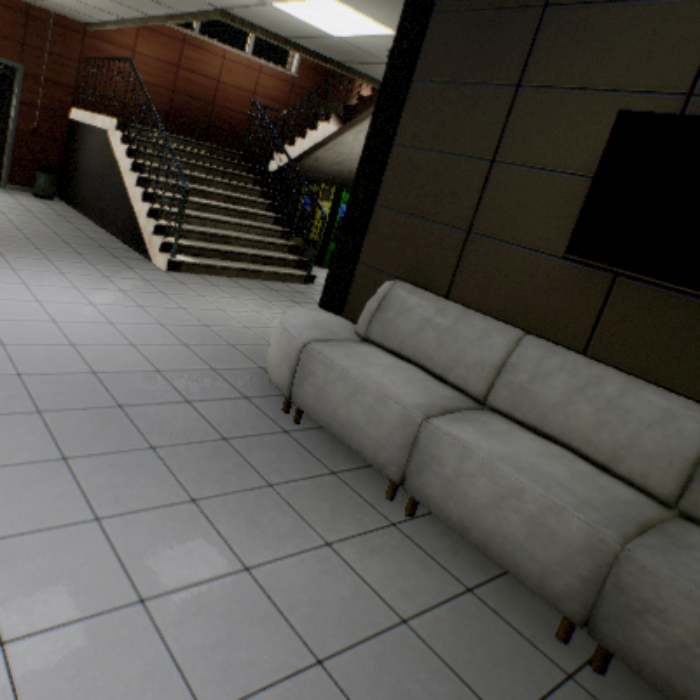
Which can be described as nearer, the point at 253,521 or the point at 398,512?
the point at 253,521

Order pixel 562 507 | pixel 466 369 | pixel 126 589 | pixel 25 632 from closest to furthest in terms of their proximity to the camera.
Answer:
pixel 25 632
pixel 126 589
pixel 562 507
pixel 466 369

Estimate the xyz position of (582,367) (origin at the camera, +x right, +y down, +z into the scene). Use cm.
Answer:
(128, 8, 341)

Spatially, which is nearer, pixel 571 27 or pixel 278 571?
pixel 278 571

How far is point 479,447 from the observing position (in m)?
3.06

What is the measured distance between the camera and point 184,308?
582 centimetres

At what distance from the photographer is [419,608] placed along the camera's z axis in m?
2.69

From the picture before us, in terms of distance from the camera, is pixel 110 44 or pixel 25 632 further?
pixel 110 44

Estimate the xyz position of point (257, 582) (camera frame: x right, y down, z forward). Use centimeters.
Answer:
(-42, 99, 247)

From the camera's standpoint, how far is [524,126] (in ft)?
12.3

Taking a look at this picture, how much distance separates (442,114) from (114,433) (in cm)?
321

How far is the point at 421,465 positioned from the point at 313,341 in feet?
3.94

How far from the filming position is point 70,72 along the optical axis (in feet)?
31.0

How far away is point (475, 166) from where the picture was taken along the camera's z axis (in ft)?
13.1

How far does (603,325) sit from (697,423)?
69 cm

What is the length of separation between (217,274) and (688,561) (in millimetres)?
6358

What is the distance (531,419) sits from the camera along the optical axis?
3.47 metres

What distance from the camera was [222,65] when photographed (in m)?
11.5

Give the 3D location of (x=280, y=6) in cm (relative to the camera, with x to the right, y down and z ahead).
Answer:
(-74, -362, 553)

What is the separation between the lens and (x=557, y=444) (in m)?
3.42

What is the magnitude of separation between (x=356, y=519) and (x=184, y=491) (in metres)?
0.95

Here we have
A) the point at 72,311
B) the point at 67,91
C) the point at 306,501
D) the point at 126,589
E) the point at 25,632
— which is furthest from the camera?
the point at 67,91

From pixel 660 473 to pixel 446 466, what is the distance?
3.31 feet
